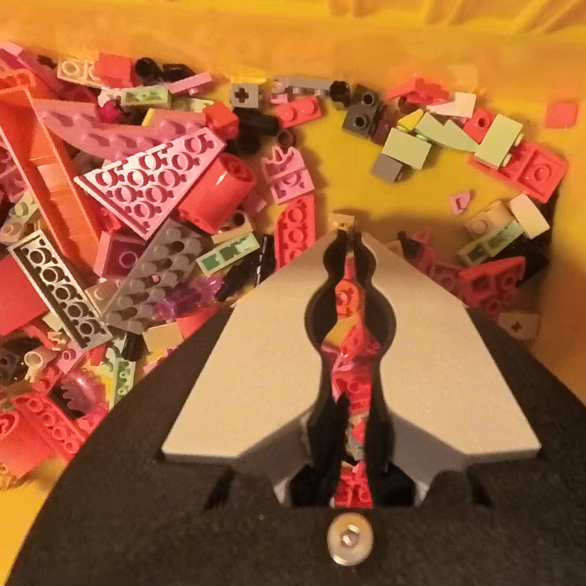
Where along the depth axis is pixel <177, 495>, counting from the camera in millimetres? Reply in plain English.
That's 64 mm.
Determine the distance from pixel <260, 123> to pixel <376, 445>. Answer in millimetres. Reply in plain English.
Around 137 mm, point to point.
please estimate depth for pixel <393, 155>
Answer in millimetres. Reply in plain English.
I'd estimate 138 mm.
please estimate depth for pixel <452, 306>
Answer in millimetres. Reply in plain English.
I'd estimate 92 mm.
